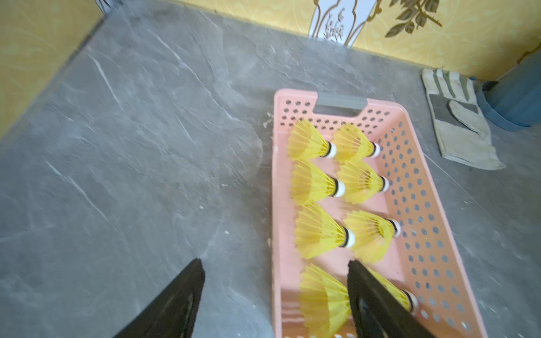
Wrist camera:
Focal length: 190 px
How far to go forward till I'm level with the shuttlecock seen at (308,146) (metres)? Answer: around 0.199 metres
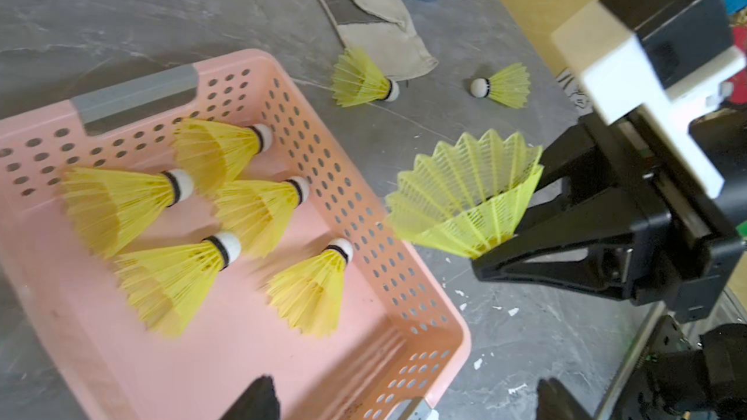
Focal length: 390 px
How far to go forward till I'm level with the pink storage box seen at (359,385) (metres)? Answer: around 0.163 metres
